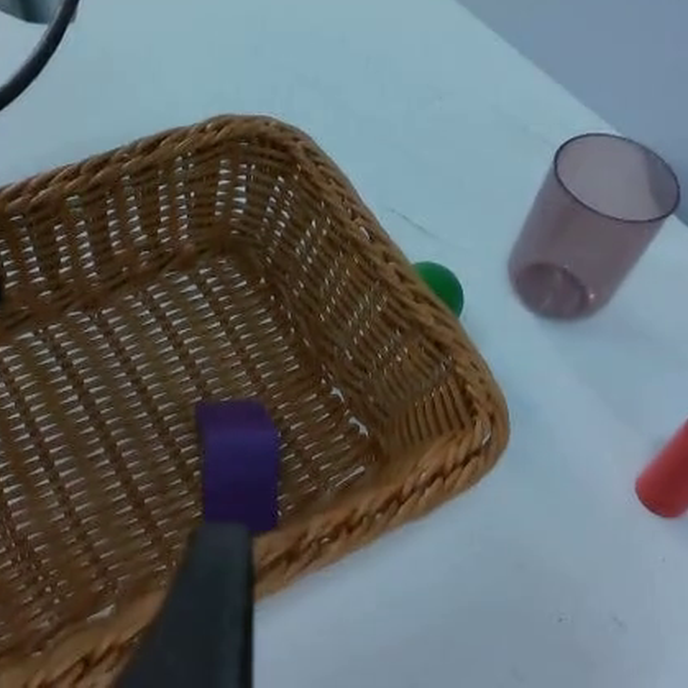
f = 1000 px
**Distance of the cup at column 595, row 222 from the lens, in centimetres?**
55.1 centimetres.

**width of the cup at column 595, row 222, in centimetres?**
6.7 centimetres.

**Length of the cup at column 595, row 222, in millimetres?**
113 millimetres.

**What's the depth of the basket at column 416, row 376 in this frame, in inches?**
18.3 inches.

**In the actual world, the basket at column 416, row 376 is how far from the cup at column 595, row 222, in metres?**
0.164 metres.

